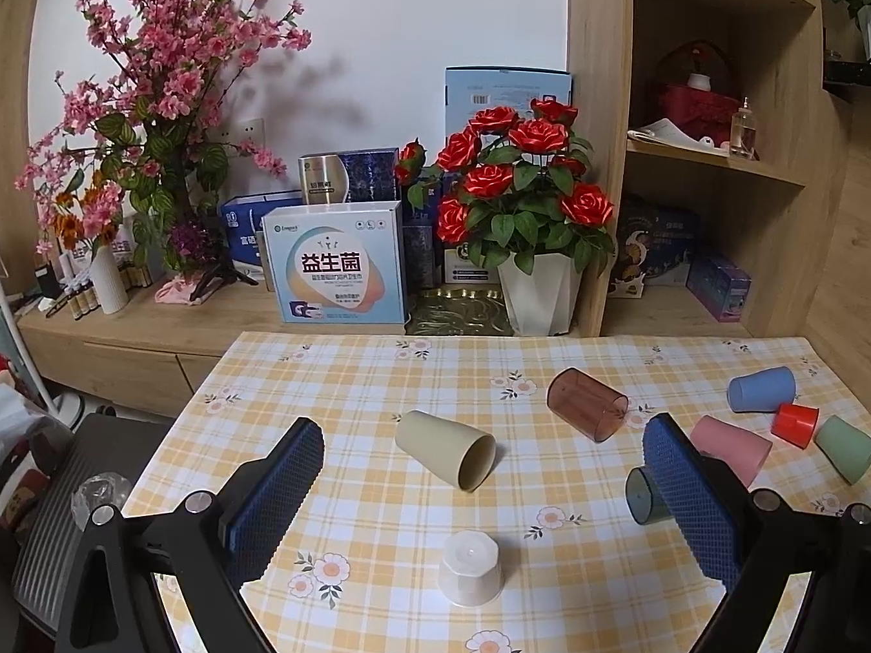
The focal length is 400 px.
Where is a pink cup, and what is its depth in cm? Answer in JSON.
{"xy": [743, 450], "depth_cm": 37.6}
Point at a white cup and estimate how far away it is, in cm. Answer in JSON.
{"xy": [467, 573], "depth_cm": 26.7}
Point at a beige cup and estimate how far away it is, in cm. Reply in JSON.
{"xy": [452, 450], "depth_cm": 39.5}
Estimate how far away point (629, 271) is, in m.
0.872
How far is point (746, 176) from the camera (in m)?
0.749
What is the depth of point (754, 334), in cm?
74.8
